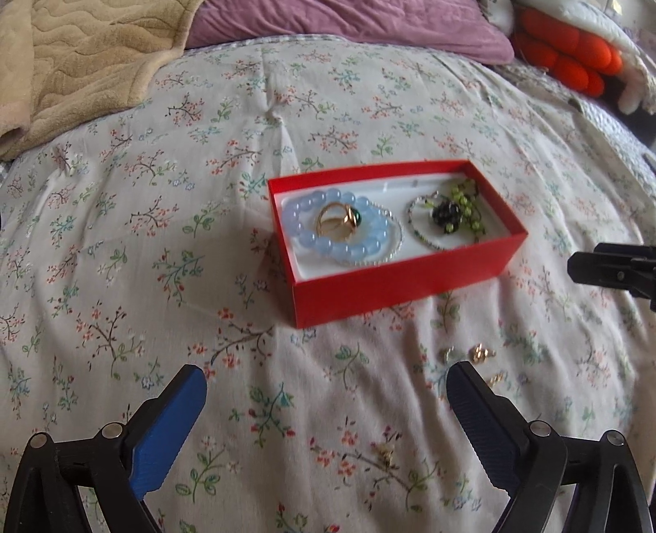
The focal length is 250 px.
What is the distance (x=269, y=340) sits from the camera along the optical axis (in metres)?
0.19

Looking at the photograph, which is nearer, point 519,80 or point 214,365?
point 214,365

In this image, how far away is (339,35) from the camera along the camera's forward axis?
0.49m

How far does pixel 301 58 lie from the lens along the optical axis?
0.38 metres

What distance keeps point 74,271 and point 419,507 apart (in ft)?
1.15

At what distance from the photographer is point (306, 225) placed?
0.20 meters

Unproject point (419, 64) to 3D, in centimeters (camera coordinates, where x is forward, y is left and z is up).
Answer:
(40.8, -15.6, 36.5)

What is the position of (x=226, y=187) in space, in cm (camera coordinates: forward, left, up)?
(26.5, 9.7, 8.3)

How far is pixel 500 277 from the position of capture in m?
0.23

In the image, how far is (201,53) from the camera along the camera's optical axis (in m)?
0.41

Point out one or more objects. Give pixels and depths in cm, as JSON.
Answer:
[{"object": "red box", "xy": [405, 282], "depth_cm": 19.2}, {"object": "bed", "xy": [328, 122], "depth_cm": 33.8}]

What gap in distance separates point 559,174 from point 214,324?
483mm

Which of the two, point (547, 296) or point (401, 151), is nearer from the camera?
point (547, 296)

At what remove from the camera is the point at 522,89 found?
1.575 ft

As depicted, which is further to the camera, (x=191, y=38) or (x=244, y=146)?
(x=191, y=38)

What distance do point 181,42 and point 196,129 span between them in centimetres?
34.2

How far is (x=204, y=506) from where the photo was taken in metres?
0.13

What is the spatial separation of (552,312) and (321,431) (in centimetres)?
22.2
